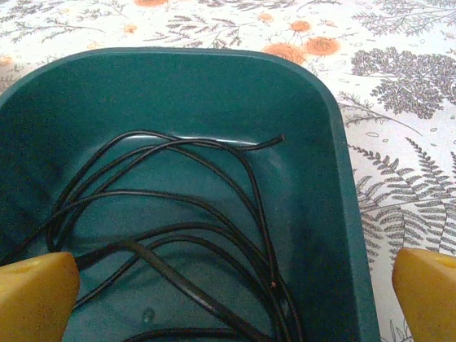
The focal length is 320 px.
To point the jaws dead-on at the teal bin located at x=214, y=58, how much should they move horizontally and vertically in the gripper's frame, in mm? Needs 10 millimeters left and 43 millimeters up to point at the teal bin located at x=214, y=58.
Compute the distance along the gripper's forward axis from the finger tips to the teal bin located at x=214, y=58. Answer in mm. 101 millimeters ahead.
